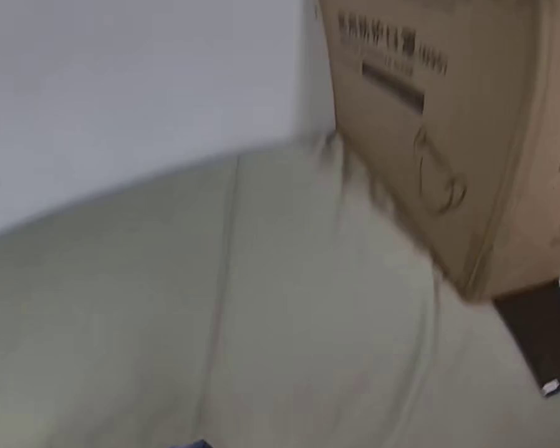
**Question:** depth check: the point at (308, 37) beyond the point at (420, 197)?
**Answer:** Yes.

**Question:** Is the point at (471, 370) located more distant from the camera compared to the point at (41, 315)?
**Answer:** No.

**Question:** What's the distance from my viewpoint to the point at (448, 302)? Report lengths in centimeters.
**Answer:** 49.7

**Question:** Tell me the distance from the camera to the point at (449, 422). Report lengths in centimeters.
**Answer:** 35.9

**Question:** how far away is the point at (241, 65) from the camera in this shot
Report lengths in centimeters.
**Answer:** 81.0

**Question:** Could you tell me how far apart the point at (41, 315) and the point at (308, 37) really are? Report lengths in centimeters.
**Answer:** 85.7

